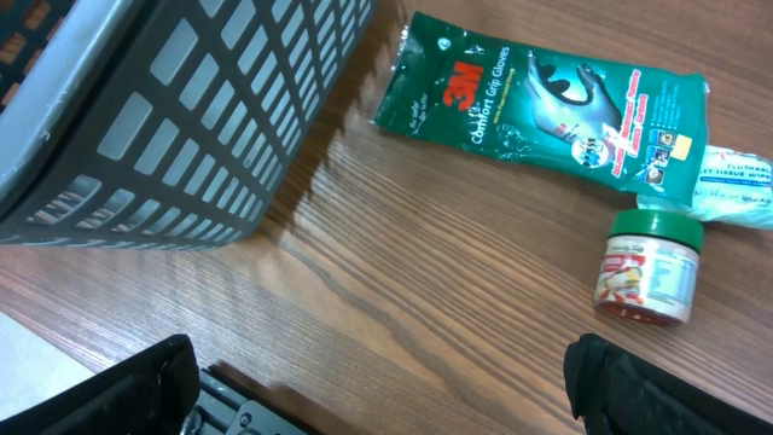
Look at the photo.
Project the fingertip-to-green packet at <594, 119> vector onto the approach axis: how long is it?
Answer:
301 mm.
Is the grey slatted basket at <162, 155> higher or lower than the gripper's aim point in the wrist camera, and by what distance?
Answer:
Up by 18 mm.
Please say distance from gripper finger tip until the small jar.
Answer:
293 mm.
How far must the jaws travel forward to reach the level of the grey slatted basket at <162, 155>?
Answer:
107 mm.
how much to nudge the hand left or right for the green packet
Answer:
Right by 196 mm.
